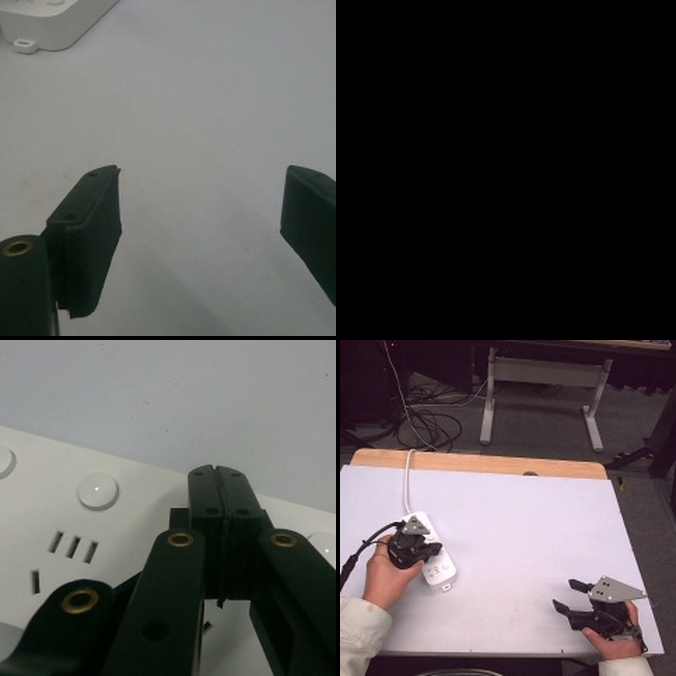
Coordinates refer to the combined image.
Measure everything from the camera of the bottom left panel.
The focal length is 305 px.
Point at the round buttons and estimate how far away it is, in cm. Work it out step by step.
Location: (100, 489)
Endpoints: (77, 491), (118, 491)
Size in pixels = 118 - 77 = 41 px
True size ≈ 1.5 cm
Depth = focal length * true size / size in pixels = 305 * 1.5 / 41 = 11.2 cm
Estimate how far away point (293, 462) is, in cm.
16.2
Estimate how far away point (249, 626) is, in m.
0.092
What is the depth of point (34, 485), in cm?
11.3
